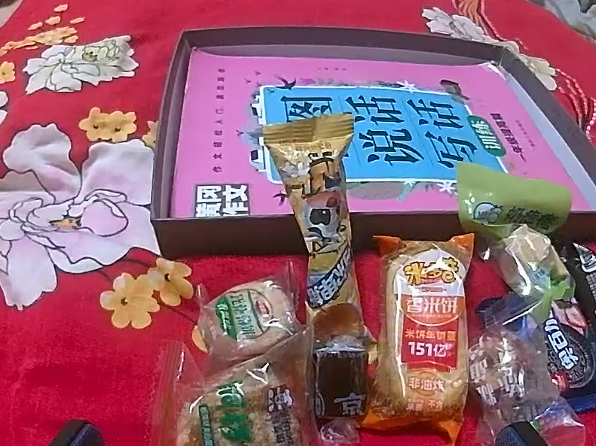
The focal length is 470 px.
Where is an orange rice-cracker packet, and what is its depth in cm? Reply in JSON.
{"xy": [419, 385], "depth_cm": 19.2}
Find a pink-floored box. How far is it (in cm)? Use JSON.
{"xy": [432, 103], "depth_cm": 34.6}
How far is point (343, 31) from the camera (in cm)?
36.0
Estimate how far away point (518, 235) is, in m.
0.229
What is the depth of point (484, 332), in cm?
20.5
